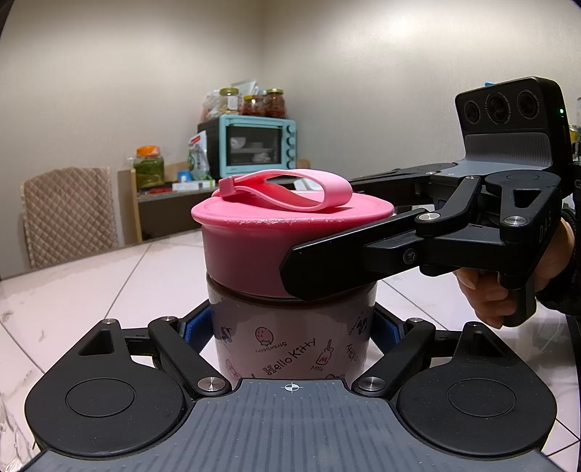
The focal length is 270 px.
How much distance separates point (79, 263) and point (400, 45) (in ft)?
4.217

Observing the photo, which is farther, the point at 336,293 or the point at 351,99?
the point at 351,99

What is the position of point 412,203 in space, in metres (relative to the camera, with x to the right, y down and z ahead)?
(0.076, -0.023, 0.159)

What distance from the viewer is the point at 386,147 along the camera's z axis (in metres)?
1.034

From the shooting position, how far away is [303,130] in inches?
51.81

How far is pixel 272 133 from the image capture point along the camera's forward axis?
49.09 inches

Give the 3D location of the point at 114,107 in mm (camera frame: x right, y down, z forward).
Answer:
(-804, -600, 937)

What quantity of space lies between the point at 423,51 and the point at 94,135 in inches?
56.35

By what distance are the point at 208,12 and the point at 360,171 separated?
4.117 ft

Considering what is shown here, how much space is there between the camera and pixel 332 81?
113.2cm

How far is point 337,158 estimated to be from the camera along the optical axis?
3.985ft

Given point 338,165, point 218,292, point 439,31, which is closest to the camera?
point 218,292

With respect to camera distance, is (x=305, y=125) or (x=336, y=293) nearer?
(x=336, y=293)

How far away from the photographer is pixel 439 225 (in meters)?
0.074

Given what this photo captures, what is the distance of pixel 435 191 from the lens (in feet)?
0.458

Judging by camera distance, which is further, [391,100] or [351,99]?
[351,99]

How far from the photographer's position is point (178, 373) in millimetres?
66

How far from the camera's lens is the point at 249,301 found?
0.092 metres

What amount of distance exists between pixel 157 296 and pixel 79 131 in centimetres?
108.5

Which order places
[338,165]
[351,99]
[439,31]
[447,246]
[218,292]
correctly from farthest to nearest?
[338,165]
[351,99]
[439,31]
[218,292]
[447,246]

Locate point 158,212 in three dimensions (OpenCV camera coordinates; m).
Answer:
(-0.595, -0.122, 1.112)

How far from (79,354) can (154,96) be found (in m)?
1.359

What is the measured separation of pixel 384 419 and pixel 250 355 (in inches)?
2.48
